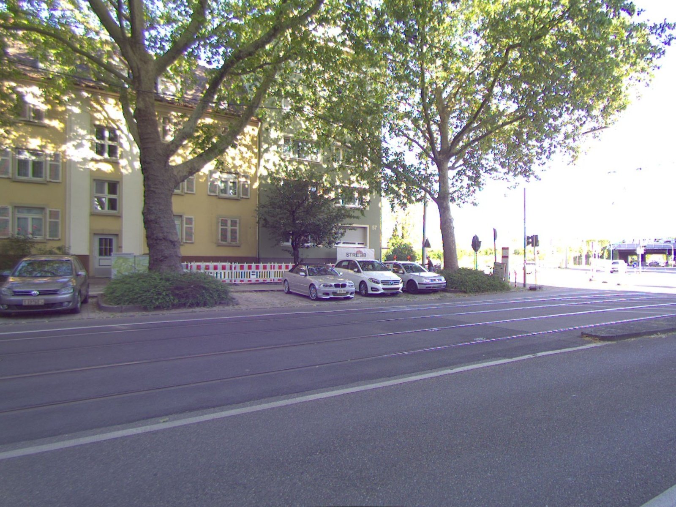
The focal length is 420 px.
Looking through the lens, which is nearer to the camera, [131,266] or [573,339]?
[573,339]

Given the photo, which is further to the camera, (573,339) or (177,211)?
(177,211)

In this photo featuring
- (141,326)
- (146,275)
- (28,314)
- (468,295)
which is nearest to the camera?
(141,326)

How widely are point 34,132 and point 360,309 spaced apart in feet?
69.5

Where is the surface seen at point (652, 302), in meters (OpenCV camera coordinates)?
(10.36, 1.54, 13.11)

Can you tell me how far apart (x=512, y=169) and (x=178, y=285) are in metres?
20.7

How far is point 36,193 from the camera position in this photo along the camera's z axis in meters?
22.6

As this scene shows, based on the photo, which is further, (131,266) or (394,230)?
(394,230)

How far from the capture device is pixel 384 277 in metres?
17.5

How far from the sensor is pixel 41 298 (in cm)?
1119

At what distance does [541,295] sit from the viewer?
52.1 feet

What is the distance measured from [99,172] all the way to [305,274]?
14865mm

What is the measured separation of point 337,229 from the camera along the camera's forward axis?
26.7 meters

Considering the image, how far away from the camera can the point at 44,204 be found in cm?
2276

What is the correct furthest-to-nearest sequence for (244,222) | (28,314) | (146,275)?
1. (244,222)
2. (146,275)
3. (28,314)

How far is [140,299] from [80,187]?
1412 cm

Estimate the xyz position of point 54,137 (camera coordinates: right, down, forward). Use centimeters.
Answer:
(-1497, -593, 2299)

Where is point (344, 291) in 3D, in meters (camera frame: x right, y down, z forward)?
(0.25, 1.41, 16.02)

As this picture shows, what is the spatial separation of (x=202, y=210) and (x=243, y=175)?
348 cm

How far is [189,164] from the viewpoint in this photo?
1566 centimetres

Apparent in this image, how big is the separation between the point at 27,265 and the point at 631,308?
58.2ft

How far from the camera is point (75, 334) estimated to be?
7.76m

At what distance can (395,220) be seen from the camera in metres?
68.6
